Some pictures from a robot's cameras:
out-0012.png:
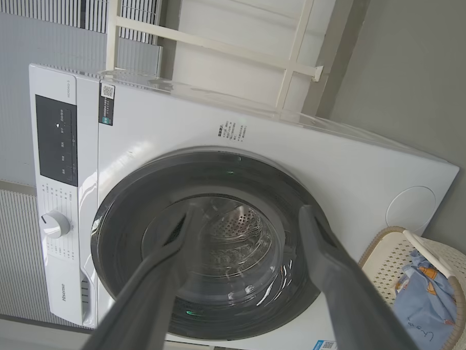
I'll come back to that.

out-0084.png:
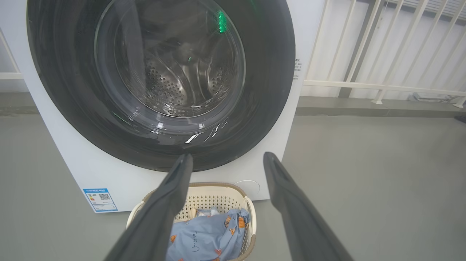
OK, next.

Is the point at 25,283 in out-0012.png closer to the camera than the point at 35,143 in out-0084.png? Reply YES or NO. NO
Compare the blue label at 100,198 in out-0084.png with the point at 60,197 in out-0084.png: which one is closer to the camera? the blue label at 100,198 in out-0084.png
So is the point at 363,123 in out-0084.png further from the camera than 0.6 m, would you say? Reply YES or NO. YES
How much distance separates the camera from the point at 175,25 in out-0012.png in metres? 1.133 m
